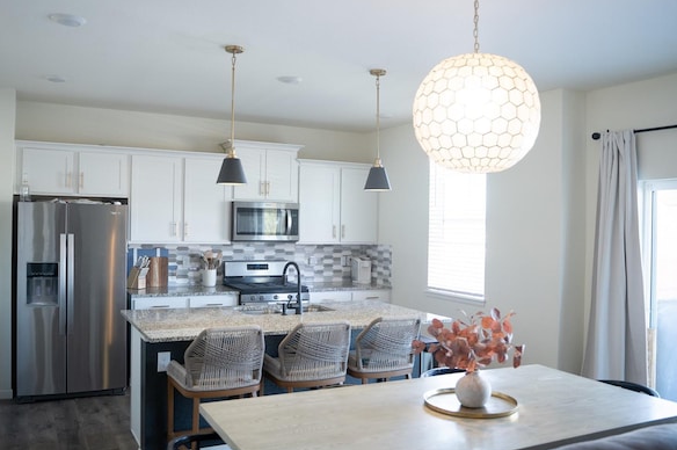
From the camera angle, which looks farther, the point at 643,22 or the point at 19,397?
the point at 19,397

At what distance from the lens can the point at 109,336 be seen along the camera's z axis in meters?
5.33

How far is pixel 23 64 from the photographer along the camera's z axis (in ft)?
14.1

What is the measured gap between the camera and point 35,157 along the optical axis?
5371 mm

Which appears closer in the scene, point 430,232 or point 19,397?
point 19,397

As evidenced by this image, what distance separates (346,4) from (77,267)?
349 cm

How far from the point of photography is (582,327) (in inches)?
190

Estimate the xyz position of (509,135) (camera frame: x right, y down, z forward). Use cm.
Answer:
(58, -30, 204)

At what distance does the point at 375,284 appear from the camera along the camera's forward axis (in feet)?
22.7

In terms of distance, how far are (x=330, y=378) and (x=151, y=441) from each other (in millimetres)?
1174

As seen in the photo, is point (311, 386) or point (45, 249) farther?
point (45, 249)

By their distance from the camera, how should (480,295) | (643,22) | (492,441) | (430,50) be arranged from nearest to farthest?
(492,441) < (643,22) < (430,50) < (480,295)

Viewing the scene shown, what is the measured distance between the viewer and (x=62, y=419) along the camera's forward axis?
182 inches

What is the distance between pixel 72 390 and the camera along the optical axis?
5179mm

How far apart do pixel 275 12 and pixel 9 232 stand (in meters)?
3.35

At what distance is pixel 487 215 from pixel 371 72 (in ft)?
5.90

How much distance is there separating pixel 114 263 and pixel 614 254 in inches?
162

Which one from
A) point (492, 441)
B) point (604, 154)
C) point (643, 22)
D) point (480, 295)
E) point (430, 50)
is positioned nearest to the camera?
point (492, 441)

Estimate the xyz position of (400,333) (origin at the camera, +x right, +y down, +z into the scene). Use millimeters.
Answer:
(377, 658, 3681)

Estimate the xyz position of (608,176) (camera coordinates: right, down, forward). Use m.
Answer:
(2.03, -0.36, 4.57)

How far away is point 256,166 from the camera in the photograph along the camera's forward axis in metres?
6.32

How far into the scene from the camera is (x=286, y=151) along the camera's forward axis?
648cm

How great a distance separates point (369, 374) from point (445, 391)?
107 cm
